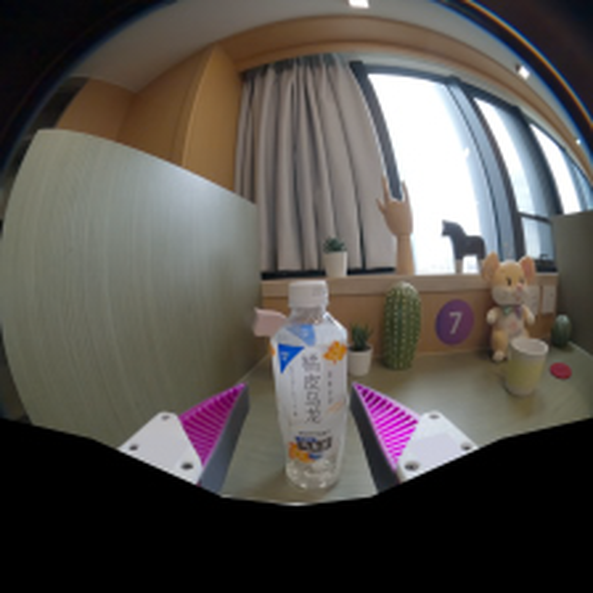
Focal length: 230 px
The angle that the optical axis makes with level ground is 7 degrees.
